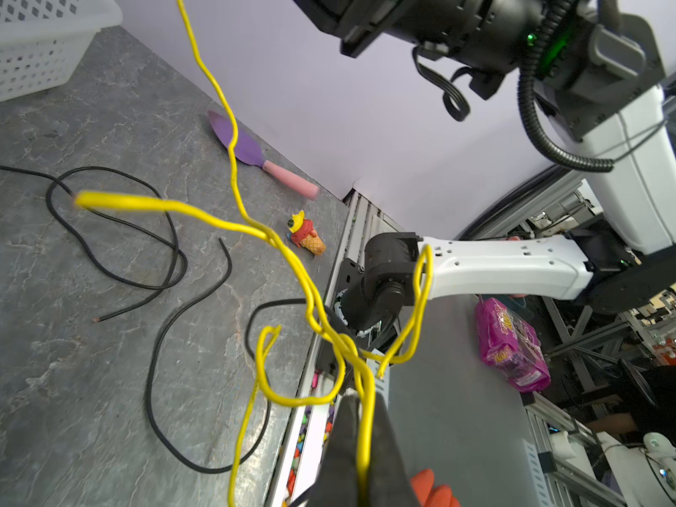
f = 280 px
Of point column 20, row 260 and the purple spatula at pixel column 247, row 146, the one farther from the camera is the purple spatula at pixel column 247, row 146.
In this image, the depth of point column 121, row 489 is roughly 21.4cm.
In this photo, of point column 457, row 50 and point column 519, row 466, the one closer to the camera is point column 457, row 50.
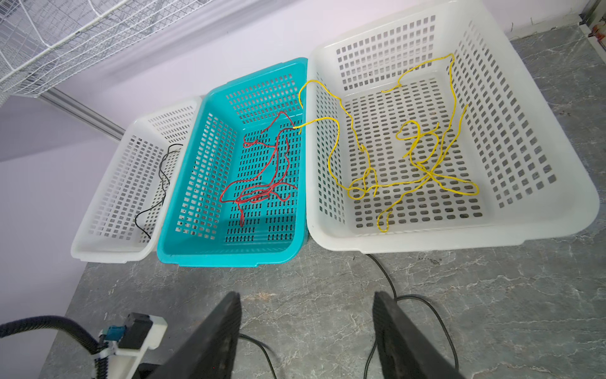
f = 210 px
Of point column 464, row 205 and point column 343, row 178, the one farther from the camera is point column 343, row 178.
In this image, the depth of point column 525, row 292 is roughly 24.5cm.
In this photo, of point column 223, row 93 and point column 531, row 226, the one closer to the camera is point column 531, row 226.
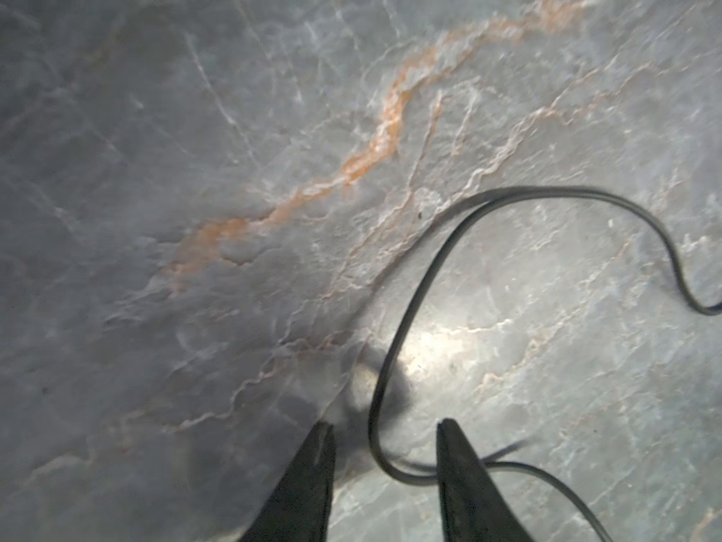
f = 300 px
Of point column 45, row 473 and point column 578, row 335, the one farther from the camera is point column 578, row 335.
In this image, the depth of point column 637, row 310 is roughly 13.6cm.
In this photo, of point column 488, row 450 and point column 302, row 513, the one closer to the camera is point column 302, row 513.
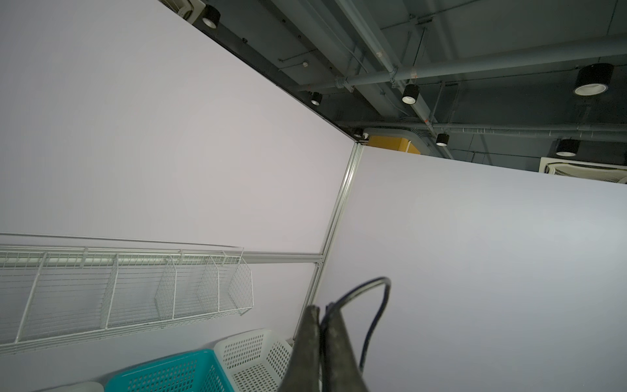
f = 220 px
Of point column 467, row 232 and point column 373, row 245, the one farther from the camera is point column 373, row 245.
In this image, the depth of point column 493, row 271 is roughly 66.9cm.
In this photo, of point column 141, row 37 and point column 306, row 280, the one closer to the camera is point column 141, row 37.
